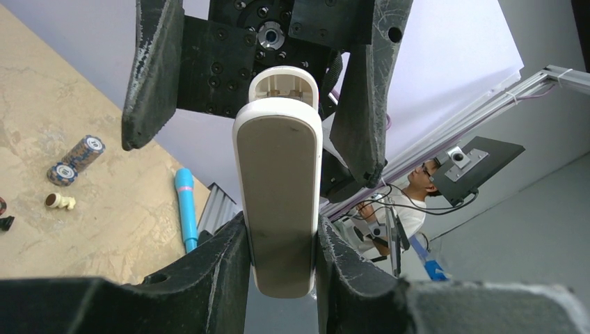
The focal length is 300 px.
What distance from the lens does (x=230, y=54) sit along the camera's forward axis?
166mm

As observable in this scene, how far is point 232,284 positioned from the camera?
89 mm

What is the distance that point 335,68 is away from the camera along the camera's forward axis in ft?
0.622

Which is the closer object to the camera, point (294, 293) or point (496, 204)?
point (294, 293)

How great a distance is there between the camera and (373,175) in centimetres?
11.6

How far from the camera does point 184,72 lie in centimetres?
16.5

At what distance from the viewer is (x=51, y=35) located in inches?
27.00

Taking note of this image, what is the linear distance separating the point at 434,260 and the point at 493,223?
70.4 cm

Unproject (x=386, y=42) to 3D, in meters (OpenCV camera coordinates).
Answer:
(0.042, -0.062, 0.145)

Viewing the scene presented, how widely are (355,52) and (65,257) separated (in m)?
0.530

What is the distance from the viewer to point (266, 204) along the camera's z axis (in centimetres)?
11.2

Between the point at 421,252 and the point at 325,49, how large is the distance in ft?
10.959

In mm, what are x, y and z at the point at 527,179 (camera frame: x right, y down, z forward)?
(2275, 96, 2950)

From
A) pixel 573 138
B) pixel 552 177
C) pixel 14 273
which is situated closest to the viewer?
pixel 14 273

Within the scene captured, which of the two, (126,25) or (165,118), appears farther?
(126,25)

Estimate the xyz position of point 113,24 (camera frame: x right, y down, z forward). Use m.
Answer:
(-0.430, -0.335, 0.683)

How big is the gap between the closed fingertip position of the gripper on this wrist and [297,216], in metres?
0.035

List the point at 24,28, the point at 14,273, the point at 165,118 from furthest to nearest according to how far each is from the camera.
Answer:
the point at 24,28
the point at 14,273
the point at 165,118

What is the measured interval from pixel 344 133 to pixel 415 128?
0.822 metres

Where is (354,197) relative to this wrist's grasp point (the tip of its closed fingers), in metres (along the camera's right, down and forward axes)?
(0.175, 0.062, 0.766)

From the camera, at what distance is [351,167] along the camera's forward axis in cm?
13.5

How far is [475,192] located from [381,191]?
0.266 meters

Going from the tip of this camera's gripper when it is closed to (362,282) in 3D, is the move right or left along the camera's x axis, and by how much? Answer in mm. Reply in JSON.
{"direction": "right", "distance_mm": 22}

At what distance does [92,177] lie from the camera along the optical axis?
0.578 metres

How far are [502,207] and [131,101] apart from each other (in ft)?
12.082

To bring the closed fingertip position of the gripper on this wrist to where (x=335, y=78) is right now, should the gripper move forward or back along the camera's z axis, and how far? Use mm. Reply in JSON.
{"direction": "forward", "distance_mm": 49}

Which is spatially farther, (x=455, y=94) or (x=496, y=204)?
(x=496, y=204)
